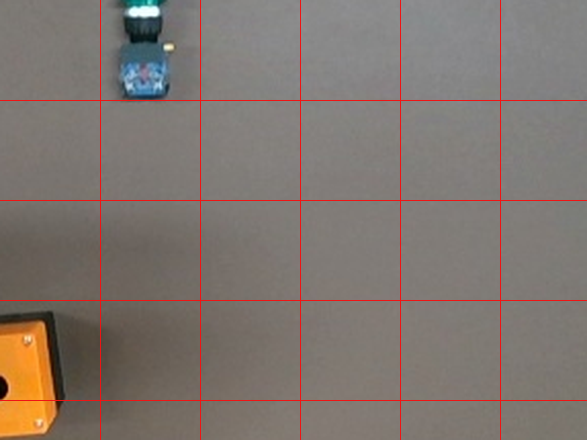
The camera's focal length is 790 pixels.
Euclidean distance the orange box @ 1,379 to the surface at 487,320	38 centimetres
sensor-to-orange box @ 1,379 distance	59 centimetres
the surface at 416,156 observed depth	63 centimetres
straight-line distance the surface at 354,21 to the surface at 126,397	35 centimetres
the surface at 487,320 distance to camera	65 centimetres
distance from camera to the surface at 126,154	62 centimetres
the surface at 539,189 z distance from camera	64 centimetres
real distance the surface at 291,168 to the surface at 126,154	13 centimetres
